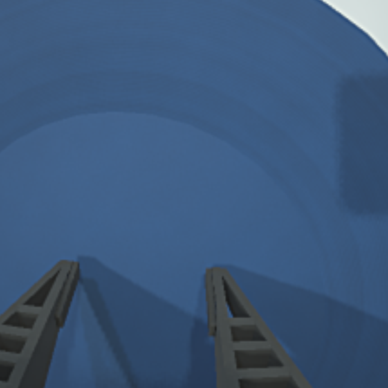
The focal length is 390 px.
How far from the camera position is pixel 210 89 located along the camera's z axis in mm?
119

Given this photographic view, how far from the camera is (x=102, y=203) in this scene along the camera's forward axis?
0.126 m

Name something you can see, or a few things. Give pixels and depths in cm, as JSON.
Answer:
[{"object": "plate", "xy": [154, 188], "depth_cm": 12.6}]

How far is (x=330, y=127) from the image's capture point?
0.378 feet

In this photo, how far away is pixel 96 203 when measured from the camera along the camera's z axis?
0.415 feet

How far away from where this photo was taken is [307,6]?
0.349 ft

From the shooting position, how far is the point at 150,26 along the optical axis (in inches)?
4.46
